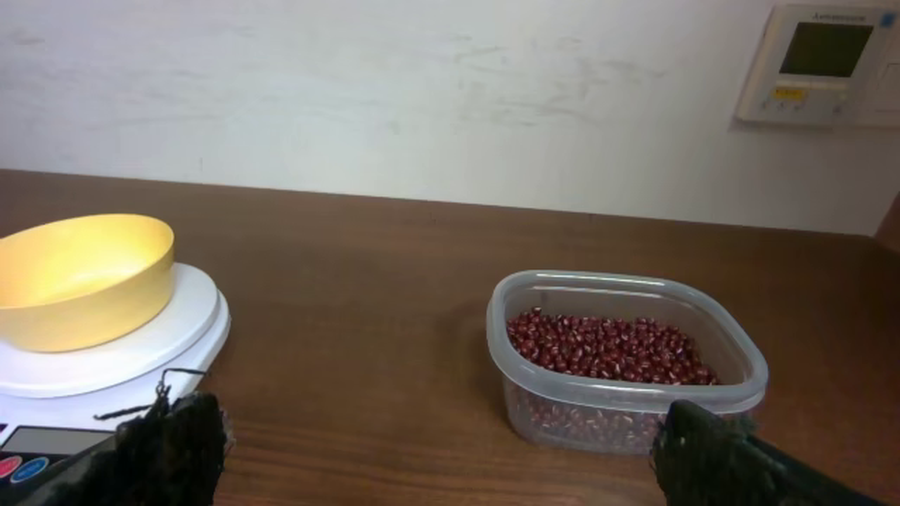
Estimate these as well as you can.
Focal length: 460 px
1. how much to nudge the hand left or right for the scale at pixel (73, 385)
225 mm to the left.
2. Along the tool's pointing axis, how far past the tip is the scale at pixel (73, 385)?
Looks like 140 mm.
3. How far to the left or right of where the gripper is pointing is the bowl at pixel (86, 266)?
Something like 280 mm to the left.
4. how far is the bowl at pixel (86, 266) in front of gripper along the direction its pointing
Approximately 240 mm.
